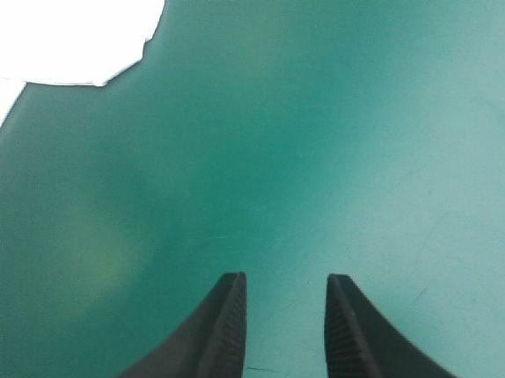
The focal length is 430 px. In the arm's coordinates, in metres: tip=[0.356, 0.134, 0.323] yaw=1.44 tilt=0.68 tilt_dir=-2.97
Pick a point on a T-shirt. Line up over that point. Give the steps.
T-shirt: pixel (71, 36)
Where the gripper would land: (350, 315)
Gap right in the image ≈ -0.280 m
Gap up in the image ≈ 0.278 m
Image right, in the arm's axes = (cos(yaw), sin(yaw)) = (cos(1.44), sin(1.44)) = (0.130, 0.991)
Image up, in the arm's axes = (-sin(yaw), cos(yaw)) = (-0.991, 0.130)
Move = gap right × image right + gap up × image up = -0.280 × (0.130, 0.991) + 0.278 × (-0.991, 0.130) = (-0.312, -0.241) m
Target = tip + move = (0.356, 0.134) + (-0.312, -0.241) = (0.044, -0.107) m
Length of the move = √((-0.312)² + (-0.241)²) = 0.394 m
Already lined up (within 0.02 m)? 0.394 ≥ 0.02, so no
